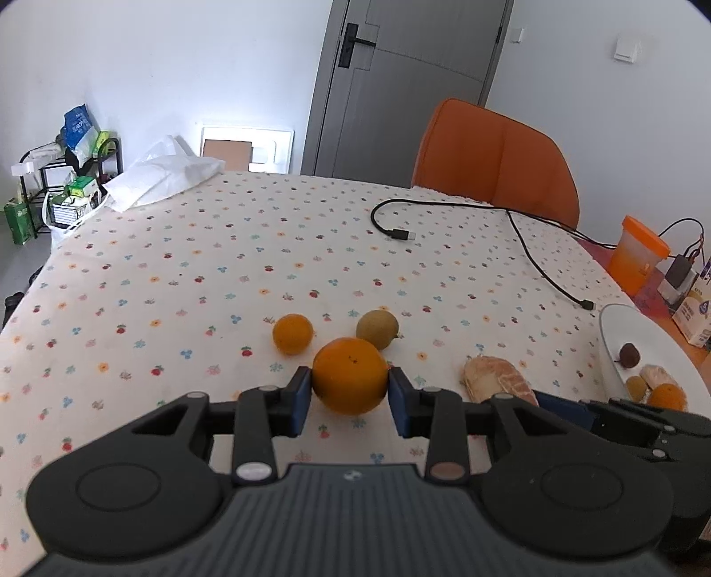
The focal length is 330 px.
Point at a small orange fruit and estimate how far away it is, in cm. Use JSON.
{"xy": [349, 375], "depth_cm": 13.2}
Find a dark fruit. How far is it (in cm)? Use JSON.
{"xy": [628, 353], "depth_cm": 23.9}
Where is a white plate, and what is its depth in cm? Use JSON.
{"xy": [623, 323], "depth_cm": 26.9}
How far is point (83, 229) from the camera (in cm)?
25.1
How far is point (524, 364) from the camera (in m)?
0.23
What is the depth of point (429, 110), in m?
1.48
